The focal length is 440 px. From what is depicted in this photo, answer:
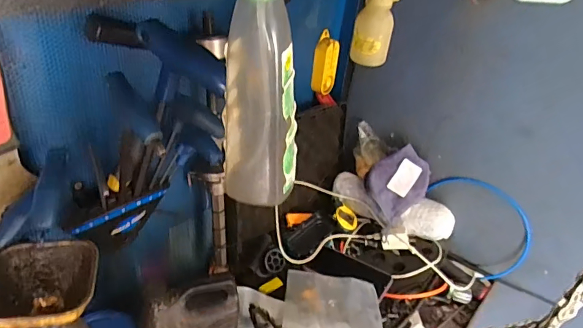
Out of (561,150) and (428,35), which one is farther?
(428,35)

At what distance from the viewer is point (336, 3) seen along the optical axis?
0.808 metres

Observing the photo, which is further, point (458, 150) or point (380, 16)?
point (458, 150)

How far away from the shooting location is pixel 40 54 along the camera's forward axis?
0.445m

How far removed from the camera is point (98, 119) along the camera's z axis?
0.501 meters

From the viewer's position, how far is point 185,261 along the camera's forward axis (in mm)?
756

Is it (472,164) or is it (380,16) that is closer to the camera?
(380,16)

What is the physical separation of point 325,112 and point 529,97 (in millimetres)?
351

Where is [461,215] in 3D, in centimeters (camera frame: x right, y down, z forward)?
(34.9, 10.6, 89.7)

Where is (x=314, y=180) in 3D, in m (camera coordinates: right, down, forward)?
(0.048, 0.035, 0.904)

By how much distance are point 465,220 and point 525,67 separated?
33.0cm

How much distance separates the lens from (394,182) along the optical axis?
0.860m

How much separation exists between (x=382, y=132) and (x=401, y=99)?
81mm

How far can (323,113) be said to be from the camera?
2.771 feet

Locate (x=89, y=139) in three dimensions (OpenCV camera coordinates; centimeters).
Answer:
(-23.3, -2.9, 50.4)

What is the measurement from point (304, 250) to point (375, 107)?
33.5cm

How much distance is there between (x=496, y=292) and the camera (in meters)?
0.895

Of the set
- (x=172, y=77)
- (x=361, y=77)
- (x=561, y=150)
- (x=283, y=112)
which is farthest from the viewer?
(x=361, y=77)

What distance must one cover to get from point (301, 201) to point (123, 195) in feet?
1.405

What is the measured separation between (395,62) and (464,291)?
1.517 ft

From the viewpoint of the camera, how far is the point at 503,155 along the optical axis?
79.0 cm

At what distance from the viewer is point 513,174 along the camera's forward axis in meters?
0.786

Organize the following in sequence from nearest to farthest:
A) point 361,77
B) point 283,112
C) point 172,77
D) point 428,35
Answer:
1. point 283,112
2. point 172,77
3. point 428,35
4. point 361,77
